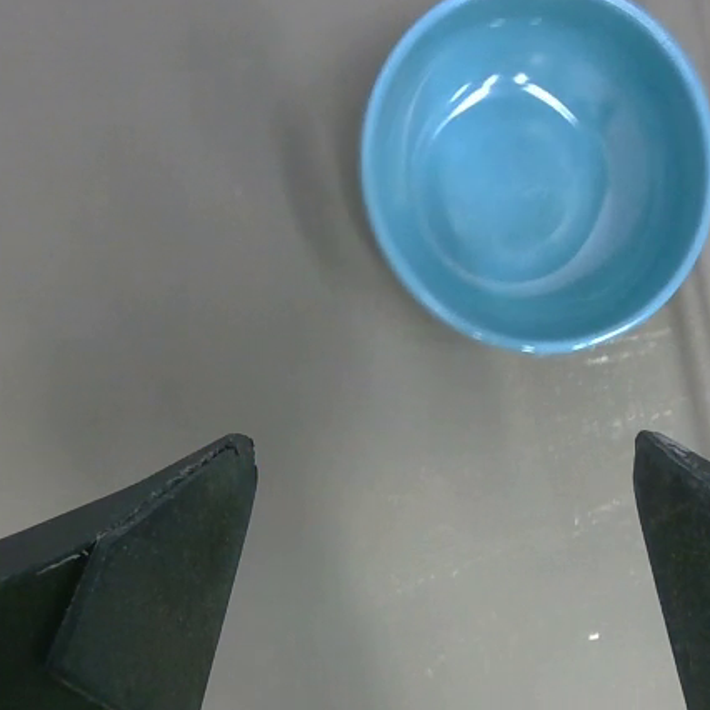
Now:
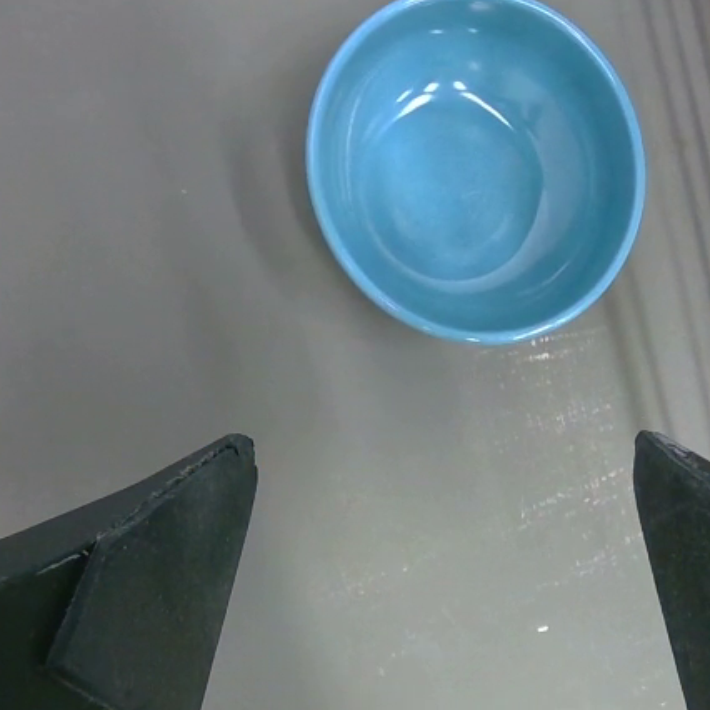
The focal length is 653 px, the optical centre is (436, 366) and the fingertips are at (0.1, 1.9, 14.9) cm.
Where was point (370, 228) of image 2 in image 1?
[423, 228]
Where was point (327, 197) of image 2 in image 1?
[381, 195]
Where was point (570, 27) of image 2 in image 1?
[640, 17]
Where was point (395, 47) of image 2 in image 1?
[456, 40]
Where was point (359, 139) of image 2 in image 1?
[415, 136]
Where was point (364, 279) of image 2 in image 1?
[415, 282]
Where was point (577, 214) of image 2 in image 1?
[644, 212]
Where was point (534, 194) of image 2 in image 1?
[598, 191]
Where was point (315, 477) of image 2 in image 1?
[364, 476]
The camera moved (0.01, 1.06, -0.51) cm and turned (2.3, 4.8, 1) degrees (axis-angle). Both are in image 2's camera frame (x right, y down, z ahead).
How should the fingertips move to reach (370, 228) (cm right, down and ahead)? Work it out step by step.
In image 1: (423, 228)
Lens distortion: small
Corrected for the turn = (423, 228) rotated by (-2.3, -4.8, -1) degrees = (366, 255)
Disparity in y = 255 - 228 = 27 px
Pixels from centre = 255 - 366 = -111 px
Depth = (focal length * move down - pixels from centre * move ahead) / disparity = (653 * 1.06 - (-111) * (-0.51)) / 27 = (692.18 - 56.61) / 27 = 635.57 / 27 = 23.5 cm
Right of the camera = (x - centre x) * depth / focal length = (370 - 436) * 23.5 / 653 = -2.4 cm
Down from the camera = (y - centre y) * depth / focal length = (228 - 366) * 23.5 / 653 = -5.0 cm
From the fingertips = (right, down, depth) - fingertips = (-2.4, -5.0, 23.5) - (0.1, 1.9, 14.9) = (-2.5, -6.9, 8.6) cm
Between the fingers? no
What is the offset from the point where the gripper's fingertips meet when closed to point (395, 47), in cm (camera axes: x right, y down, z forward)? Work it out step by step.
In image 1: (456, 40)
Lens distortion: small
Corrected for the turn = (456, 40) rotated by (-2.3, -4.8, -1) degrees = (396, 72)
Disparity in y = 72 - 47 = 25 px
Pixels from centre = 72 - 366 = -294 px
Depth = (focal length * move down - pixels from centre * move ahead) / disparity = (653 * 1.06 - (-294) * (-0.51)) / 25 = (692.18 - 149.94) / 25 = 542.24 / 25 = 21.7 cm
Right of the camera = (x - centre x) * depth / focal length = (395 - 436) * 21.7 / 653 = -1.4 cm
Down from the camera = (y - centre y) * depth / focal length = (47 - 366) * 21.7 / 653 = -10.6 cm
From the fingertips = (right, down, depth) - fingertips = (-1.4, -10.6, 21.7) - (0.1, 1.9, 14.9) = (-1.5, -12.5, 6.8) cm
Between the fingers? no
